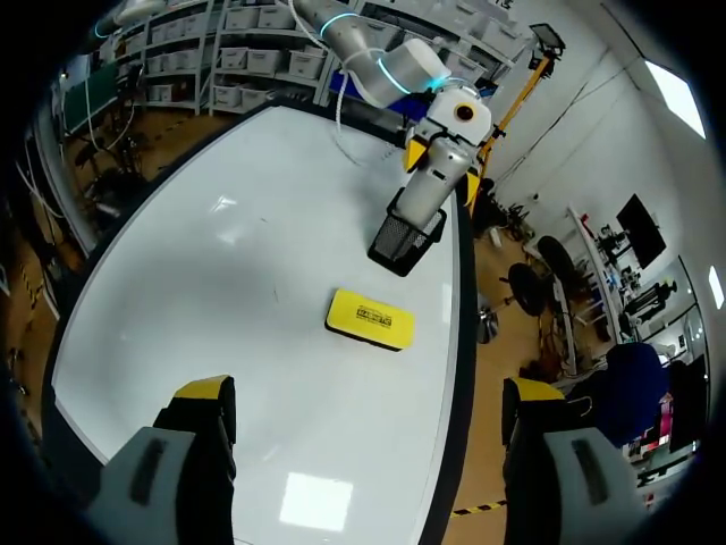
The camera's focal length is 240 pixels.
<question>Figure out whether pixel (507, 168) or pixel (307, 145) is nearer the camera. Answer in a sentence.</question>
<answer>It's pixel (307, 145).</answer>
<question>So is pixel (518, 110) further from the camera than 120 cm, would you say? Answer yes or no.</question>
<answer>yes</answer>
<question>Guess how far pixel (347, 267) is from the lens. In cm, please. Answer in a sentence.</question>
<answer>It's roughly 34.8 cm from the lens.</answer>
